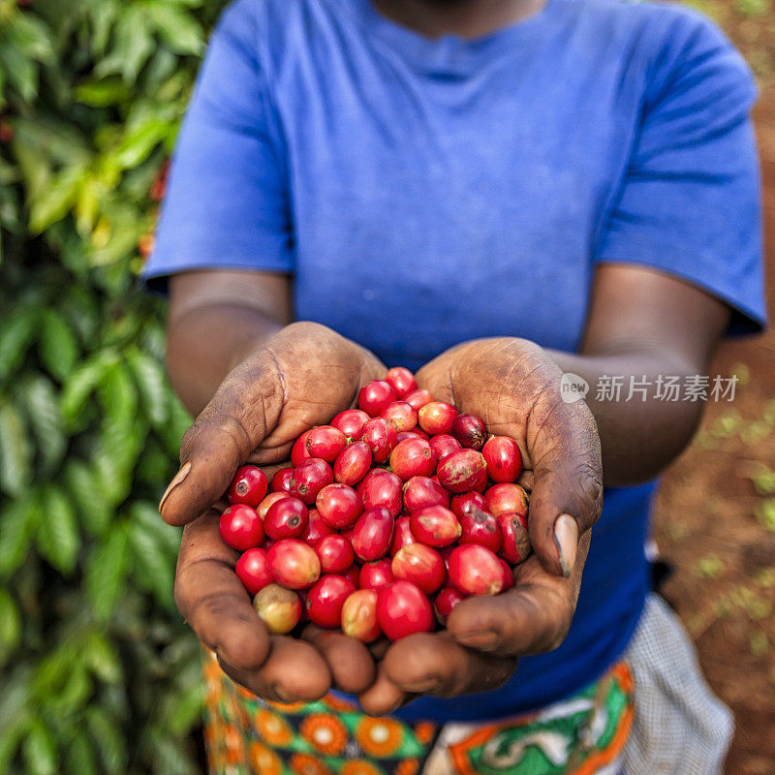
am i right that the pile of coffee cherries at pixel (380, 516) is further from camera than the spot at pixel (709, 127)
Write 1 for yes and 0 for no.
Answer: 0
Can you tell how far the spot at pixel (694, 330) is from the camera? In mm, please.
Answer: 520 millimetres
Say whether the spot at pixel (359, 202) is located less than 400 millimetres from the camera that shot this. Write 1 for yes and 0 for no.
Answer: 0
I want to know how far the spot at pixel (615, 136) is from the camera. In mm, please.
Answer: 522 millimetres
Can you estimate how far the pile of coffee cherries at pixel (380, 516) is from the spot at pixel (694, 330)? In mm, please.
Answer: 192 millimetres
